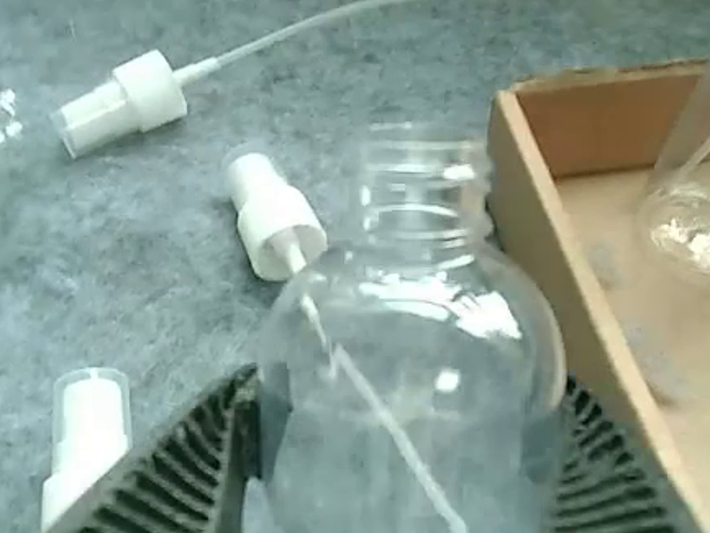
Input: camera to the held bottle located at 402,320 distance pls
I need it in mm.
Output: ~107 millimetres
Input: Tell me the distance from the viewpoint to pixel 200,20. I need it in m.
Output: ~0.297 metres
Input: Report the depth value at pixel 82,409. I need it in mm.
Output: ~181 millimetres
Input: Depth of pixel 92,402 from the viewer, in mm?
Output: ~182 millimetres
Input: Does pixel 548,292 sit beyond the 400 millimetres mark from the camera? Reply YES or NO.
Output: NO
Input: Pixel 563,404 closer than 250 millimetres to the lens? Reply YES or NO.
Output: YES
